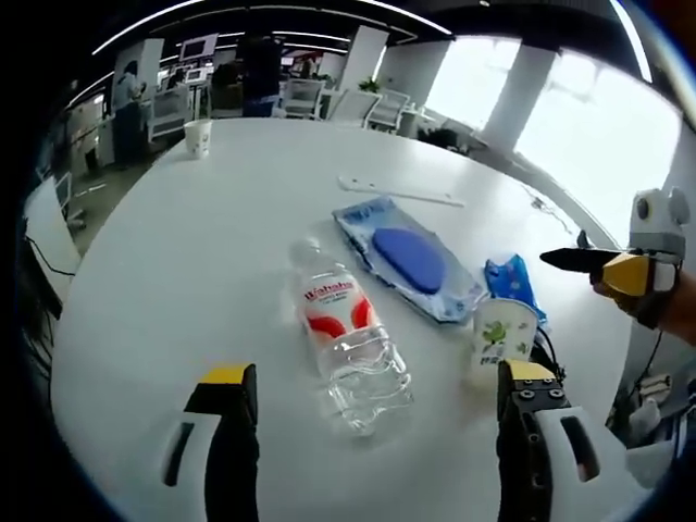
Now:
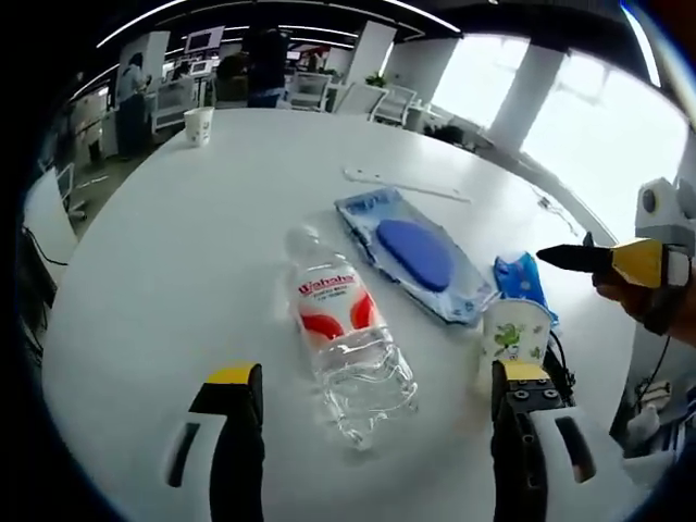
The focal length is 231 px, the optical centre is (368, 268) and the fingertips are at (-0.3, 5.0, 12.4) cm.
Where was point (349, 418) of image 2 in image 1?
[353, 409]
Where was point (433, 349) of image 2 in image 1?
[426, 346]
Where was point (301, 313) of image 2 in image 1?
[308, 316]
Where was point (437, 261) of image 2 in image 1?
[430, 265]
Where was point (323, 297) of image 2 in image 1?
[327, 301]
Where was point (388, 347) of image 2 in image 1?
[384, 344]
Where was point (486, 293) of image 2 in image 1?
[477, 293]
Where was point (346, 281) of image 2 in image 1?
[346, 287]
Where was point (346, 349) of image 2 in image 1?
[347, 347]
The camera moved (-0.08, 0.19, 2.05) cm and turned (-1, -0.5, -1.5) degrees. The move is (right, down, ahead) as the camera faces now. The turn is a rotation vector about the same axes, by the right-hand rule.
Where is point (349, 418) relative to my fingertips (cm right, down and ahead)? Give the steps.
In image 1: (353, 409)
Lens distortion: too large to triangulate
Depth by eye: about 13.5 cm
Right of the camera: about -1.3 cm
Down from the camera: about 10.4 cm
From the fingertips = (right, down, depth) - fingertips = (-1.3, 10.4, 13.5) - (-0.3, 5.0, 12.4) = (-1.0, 5.4, 1.1) cm
Would closing now pinch that exact spot? no
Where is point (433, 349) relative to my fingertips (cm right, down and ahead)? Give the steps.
In image 1: (426, 346)
Lens distortion: small
With the camera's turn undone = (426, 346) rotated by (1, 0.5, 1.5) degrees = (426, 343)
Parallax in x = 426 - 433 = -7 px, too small to triangulate
Depth by eye: about 19.4 cm
Right of the camera: about 5.8 cm
Down from the camera: about 7.4 cm
From the fingertips = (right, down, depth) - fingertips = (5.8, 7.4, 19.4) - (-0.3, 5.0, 12.4) = (6.1, 2.4, 7.0) cm
Would closing now pinch that exact spot? no
